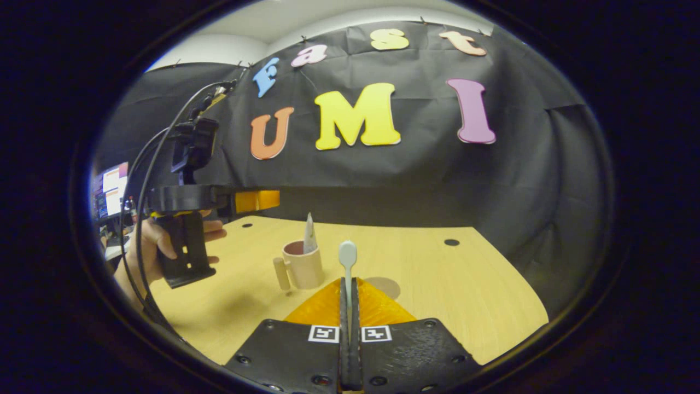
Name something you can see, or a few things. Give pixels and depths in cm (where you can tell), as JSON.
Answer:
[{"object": "screen", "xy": [109, 189]}, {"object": "round coaster", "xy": [387, 285], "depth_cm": 30.2}, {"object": "white toothbrush", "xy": [347, 255], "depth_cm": 13.4}, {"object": "cup", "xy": [303, 269], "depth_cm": 27.2}, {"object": "toothpaste", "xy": [309, 239], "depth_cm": 30.7}]

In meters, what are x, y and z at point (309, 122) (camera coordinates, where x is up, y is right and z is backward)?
(0.412, -0.189, -0.701)

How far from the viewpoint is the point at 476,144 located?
1.513 feet

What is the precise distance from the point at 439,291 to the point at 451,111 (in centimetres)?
62.5

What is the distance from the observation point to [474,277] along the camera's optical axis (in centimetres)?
27.4

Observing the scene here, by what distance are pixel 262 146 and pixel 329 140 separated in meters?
0.418

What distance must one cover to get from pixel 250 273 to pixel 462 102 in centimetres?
88.4

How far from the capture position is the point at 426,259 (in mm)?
388

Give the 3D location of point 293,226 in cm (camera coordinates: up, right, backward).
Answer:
(-11.6, -24.7, -70.8)

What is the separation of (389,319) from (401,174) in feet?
1.888

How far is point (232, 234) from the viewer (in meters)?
0.609

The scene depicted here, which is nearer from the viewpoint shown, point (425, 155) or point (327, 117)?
point (425, 155)

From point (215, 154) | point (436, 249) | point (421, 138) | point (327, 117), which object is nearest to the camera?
point (436, 249)

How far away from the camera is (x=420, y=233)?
0.562m

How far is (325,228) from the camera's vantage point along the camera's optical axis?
2.214 ft

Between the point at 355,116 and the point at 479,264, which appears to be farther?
the point at 355,116

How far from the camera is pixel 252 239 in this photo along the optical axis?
1.845 feet

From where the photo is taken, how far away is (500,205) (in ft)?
1.567
